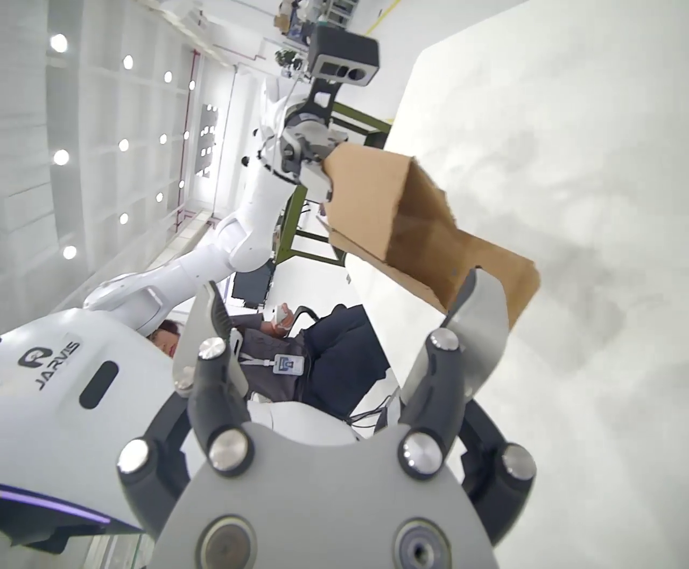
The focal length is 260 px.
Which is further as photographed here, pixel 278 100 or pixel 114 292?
pixel 114 292

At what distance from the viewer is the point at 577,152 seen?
0.758ft

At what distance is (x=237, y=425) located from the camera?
62mm

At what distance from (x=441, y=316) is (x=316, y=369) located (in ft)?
2.063

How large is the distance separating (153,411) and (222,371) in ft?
1.244

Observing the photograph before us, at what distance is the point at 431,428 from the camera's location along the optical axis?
6.2 cm

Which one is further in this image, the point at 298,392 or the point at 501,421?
the point at 298,392

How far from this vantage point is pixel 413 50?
1.880 metres

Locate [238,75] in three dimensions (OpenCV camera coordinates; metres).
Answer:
(-2.031, -4.295, 5.274)

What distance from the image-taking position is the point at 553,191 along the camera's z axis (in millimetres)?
251

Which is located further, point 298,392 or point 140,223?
point 140,223

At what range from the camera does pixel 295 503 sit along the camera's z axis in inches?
2.02

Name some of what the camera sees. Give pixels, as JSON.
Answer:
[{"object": "carton", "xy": [400, 214]}]

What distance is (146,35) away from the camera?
423.6cm

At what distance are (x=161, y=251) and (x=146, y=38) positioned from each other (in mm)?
4298

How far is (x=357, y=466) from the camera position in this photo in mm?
57

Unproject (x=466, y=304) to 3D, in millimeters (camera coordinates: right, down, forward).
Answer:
(45, 9, 85)

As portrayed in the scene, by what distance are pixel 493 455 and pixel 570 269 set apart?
0.798 ft
